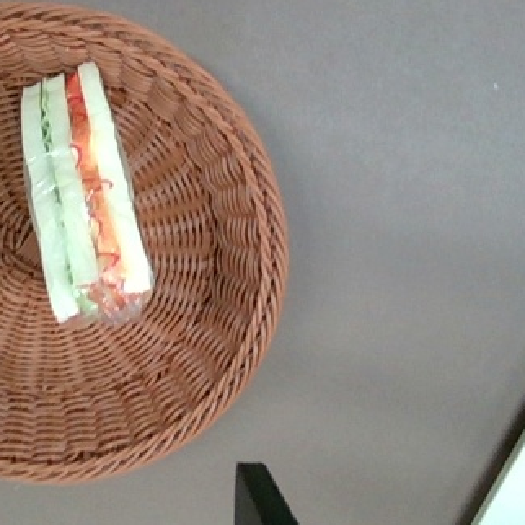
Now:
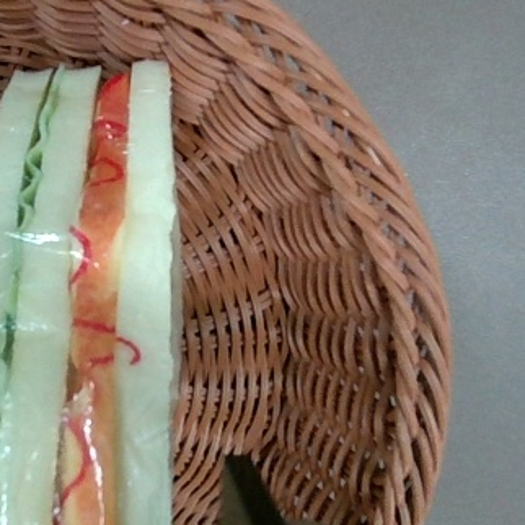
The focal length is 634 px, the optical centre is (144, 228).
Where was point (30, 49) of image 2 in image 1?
[26, 76]
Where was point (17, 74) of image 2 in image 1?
[24, 89]
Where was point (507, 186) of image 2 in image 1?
[296, 69]
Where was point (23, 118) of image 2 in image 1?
[34, 107]
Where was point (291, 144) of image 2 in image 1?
[160, 80]
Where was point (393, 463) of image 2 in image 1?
[259, 218]
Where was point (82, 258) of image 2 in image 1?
[78, 155]
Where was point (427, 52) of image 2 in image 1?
[229, 13]
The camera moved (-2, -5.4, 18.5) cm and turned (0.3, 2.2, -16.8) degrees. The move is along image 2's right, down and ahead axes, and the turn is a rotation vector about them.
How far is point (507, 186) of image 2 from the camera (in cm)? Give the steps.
In image 1: (296, 69)
Lens distortion: small
With the camera's turn undone = (296, 69) rotated by (-0.3, -2.2, 16.8) degrees = (309, 121)
Shift in x = 309 - 507 = -198 px
Pixels from centre = 309 - 144 = 165 px
Depth = (focal length * move right - pixels from centre * move ahead) / shift = (634 * (-2) - 165 * 18.5) / (-198) = (-1268 - 3052.5) / (-198) = -4320.5 / (-198) = 21.8 cm
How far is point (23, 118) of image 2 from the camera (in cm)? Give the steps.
In image 1: (34, 107)
Lens distortion: small
With the camera's turn undone = (34, 107) rotated by (-0.3, -2.2, 16.8) degrees = (49, 79)
Shift in y = 79 - 118 = -39 px
Pixels from centre = 79 - 228 = -149 px
Depth = (focal length * move down - pixels from centre * move ahead) / shift = (634 * (-5.4) - (-149) * 18.5) / (-39) = (-3423.6 - (-2756.5)) / (-39) = -667.1 / (-39) = 17.1 cm
